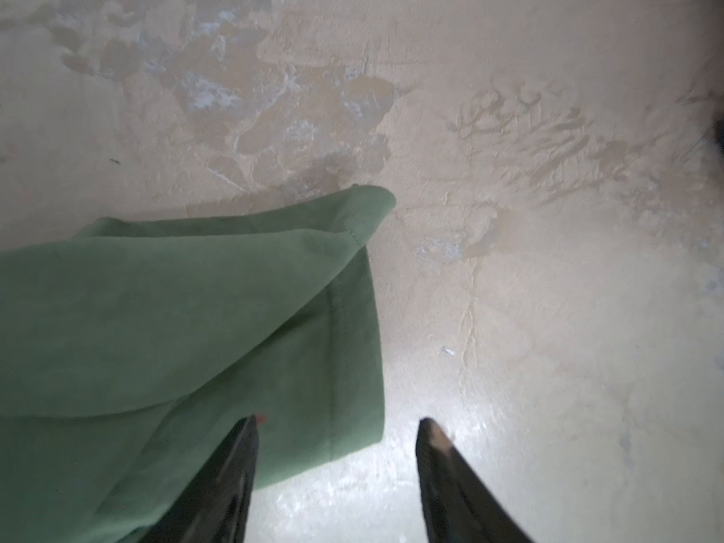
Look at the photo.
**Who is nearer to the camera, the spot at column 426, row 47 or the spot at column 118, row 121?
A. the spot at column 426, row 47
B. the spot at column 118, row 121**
B. the spot at column 118, row 121

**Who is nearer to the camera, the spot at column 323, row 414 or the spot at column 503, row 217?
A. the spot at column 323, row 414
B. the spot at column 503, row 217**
A. the spot at column 323, row 414

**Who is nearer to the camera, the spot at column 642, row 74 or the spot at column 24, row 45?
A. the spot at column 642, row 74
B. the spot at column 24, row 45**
B. the spot at column 24, row 45

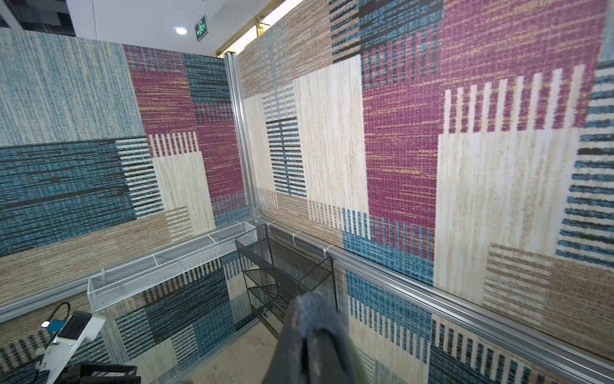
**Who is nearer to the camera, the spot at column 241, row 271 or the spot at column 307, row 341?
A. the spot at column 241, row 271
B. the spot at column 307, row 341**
B. the spot at column 307, row 341

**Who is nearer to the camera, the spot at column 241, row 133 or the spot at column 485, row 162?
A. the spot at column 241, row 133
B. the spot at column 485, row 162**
B. the spot at column 485, row 162

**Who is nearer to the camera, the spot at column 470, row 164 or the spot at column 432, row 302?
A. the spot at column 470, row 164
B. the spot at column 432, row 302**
A. the spot at column 470, row 164

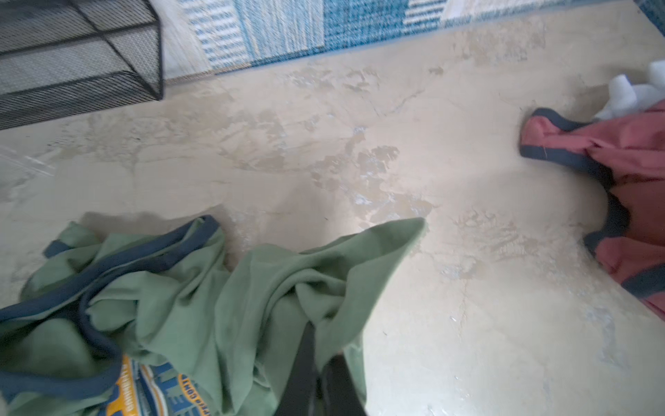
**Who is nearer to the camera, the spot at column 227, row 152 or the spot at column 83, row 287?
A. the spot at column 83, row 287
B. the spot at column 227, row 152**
A. the spot at column 83, row 287

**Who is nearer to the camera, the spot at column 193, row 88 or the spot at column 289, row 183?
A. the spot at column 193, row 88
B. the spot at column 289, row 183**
B. the spot at column 289, row 183

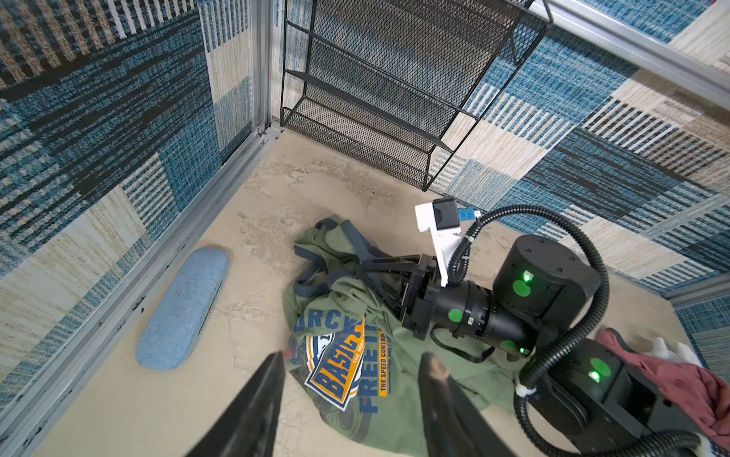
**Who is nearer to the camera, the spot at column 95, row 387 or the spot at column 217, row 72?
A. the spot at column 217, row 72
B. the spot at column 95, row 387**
B. the spot at column 95, row 387

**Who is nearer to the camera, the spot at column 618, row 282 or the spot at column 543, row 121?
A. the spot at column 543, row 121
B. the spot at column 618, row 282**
A. the spot at column 543, row 121

